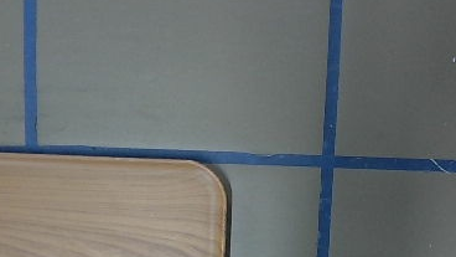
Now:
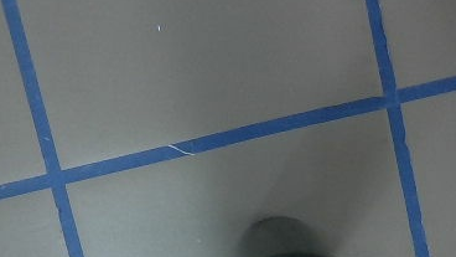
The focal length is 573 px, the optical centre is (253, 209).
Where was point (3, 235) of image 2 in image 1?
[268, 196]
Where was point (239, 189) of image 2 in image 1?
out of view
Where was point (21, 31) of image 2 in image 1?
[340, 33]
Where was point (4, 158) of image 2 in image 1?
[291, 133]
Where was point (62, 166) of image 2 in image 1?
[336, 153]
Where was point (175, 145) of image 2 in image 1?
[436, 161]
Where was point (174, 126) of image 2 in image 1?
[440, 144]
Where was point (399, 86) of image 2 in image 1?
out of view
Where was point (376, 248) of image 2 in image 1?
out of view
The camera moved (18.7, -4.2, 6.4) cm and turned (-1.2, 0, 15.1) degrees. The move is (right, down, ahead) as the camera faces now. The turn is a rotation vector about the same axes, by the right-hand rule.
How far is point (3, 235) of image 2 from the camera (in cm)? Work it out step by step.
Same point in image 1: (268, 196)
Lens distortion: small
With the camera's turn undone = (268, 196) rotated by (1.2, 0, -15.1) degrees = (263, 181)
Shift in x = 263 − 3 = 260 px
Pixels from centre = 263 − 253 = 10 px
Depth = (focal length × move right − pixels from centre × move ahead) / shift = (573 × 18.7 − 10 × 6.4) / 260 = (10715.1 − 64) / 260 = 10651.1 / 260 = 41.0 cm
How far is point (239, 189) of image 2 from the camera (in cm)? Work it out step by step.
Same point in image 1: out of view, so can't triangulate
Estimated depth ≈ 40.6 cm
